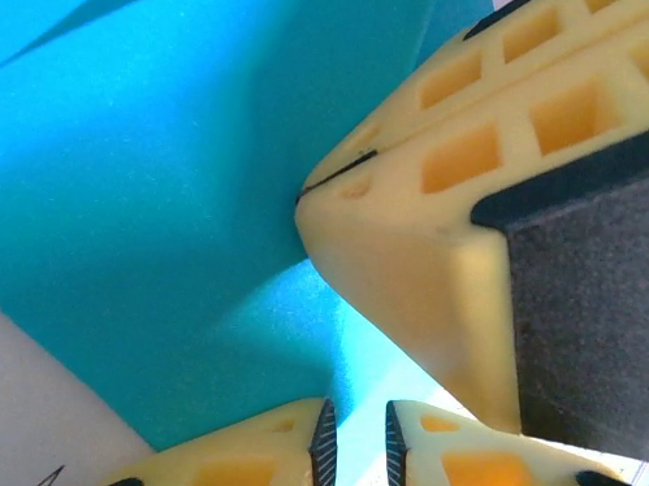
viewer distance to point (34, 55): 2 inches
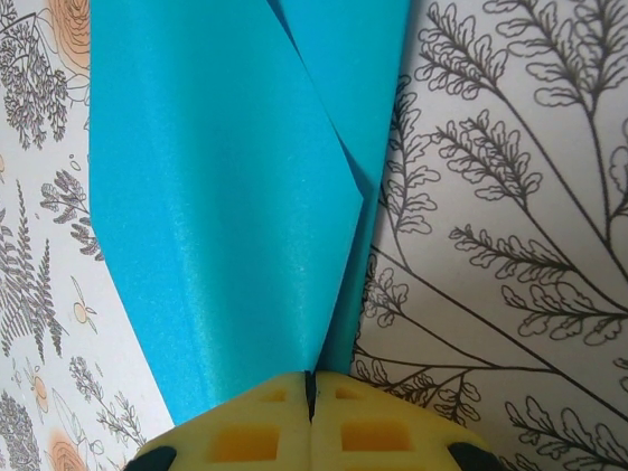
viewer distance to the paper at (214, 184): 4 inches
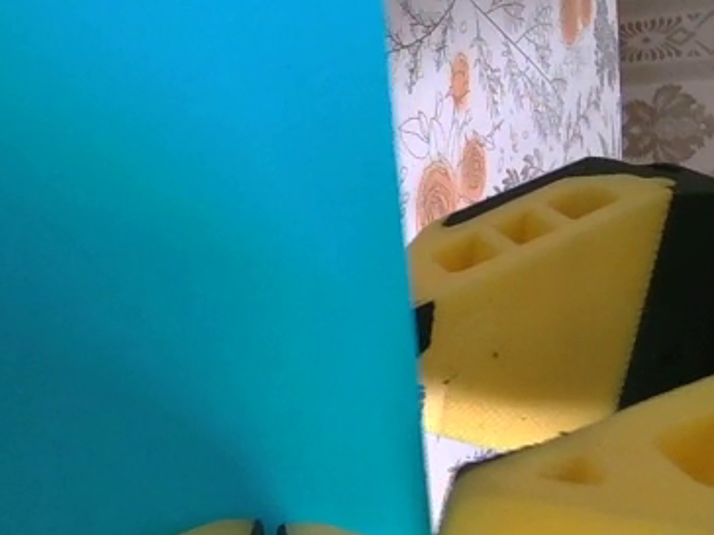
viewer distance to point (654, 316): 6 inches
